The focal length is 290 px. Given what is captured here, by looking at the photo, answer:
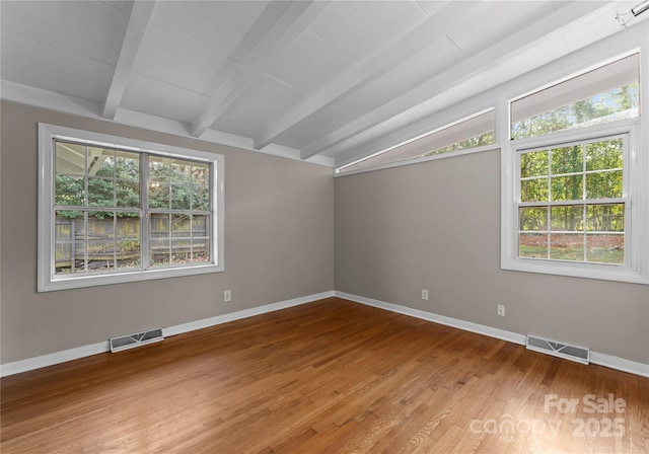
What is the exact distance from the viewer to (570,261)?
296cm

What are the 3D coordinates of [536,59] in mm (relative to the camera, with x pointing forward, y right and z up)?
(2906, 2153, 1701)

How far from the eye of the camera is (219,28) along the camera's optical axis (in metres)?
2.14

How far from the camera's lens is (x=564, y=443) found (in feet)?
5.62

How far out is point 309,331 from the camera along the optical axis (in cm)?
349

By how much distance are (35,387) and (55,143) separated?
219 centimetres

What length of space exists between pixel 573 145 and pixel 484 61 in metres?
1.27

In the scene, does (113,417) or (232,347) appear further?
(232,347)

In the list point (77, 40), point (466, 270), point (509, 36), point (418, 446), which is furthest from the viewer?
point (466, 270)

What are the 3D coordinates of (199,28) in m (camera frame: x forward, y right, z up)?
(2.13, -0.93, 1.47)

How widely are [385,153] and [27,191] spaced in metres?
4.25

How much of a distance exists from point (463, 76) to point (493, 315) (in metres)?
2.67

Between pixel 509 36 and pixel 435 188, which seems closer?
pixel 509 36

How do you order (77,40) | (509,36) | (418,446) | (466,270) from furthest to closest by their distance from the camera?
(466,270), (509,36), (77,40), (418,446)

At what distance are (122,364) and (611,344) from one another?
453cm

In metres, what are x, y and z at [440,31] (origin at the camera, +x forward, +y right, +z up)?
(2.25, 0.91, 1.53)

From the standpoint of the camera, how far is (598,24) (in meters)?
2.51

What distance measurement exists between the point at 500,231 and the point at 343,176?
8.65 feet

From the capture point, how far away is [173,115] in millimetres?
3291

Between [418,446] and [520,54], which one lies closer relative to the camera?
[418,446]

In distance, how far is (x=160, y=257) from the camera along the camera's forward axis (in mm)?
3473

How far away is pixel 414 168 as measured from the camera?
161 inches

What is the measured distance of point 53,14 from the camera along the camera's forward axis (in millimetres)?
1922
